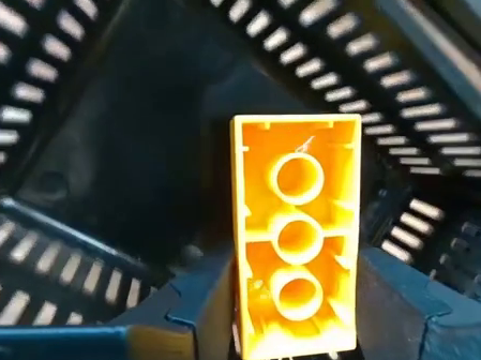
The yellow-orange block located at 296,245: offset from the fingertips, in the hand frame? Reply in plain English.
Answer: 0 cm to the right, 1 cm up and 1 cm back.
